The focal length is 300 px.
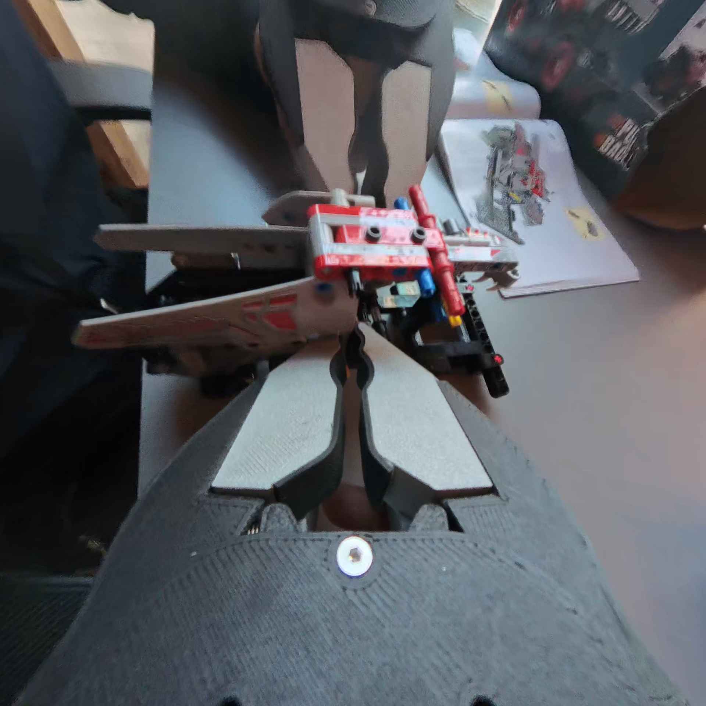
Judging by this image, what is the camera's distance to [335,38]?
0.134 metres

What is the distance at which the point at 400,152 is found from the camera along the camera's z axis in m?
0.142

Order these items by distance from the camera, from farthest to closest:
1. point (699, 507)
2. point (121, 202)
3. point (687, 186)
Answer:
point (121, 202) > point (687, 186) > point (699, 507)

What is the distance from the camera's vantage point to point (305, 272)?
118mm

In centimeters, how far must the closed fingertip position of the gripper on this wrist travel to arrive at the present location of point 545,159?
26.7

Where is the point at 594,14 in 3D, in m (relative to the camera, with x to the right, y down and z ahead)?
(0.203, -0.285, 0.250)

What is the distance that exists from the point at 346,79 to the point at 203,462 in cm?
16.3

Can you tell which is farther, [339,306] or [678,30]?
[678,30]

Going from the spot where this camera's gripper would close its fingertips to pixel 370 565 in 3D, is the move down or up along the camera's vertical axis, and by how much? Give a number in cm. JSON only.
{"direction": "down", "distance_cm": 5.0}

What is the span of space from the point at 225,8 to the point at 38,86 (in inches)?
5.66

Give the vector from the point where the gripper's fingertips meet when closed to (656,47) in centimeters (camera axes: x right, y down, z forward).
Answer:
(22.5, -21.3, 6.7)

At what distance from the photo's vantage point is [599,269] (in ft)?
0.771

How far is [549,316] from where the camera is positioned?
0.210 meters

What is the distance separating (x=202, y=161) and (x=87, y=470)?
10.93 inches

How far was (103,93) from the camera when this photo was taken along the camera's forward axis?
0.344 meters

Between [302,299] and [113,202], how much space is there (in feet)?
0.967

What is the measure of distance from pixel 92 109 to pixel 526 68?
48.4cm

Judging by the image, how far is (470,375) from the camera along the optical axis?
17.8cm

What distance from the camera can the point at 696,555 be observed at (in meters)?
0.156

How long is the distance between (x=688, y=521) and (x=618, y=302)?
5.73 inches

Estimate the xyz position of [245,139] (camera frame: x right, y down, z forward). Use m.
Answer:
(-0.087, -0.174, 0.241)

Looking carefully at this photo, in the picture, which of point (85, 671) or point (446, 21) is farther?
point (446, 21)

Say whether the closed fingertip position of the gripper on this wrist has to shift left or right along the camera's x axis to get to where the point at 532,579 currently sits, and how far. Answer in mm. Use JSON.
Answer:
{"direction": "right", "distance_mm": 29}

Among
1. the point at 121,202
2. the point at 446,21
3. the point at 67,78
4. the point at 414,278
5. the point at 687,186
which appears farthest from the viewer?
the point at 67,78

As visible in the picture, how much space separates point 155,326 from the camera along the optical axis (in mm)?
100

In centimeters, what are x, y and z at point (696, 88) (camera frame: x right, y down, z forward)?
(23.9, -18.4, 20.6)
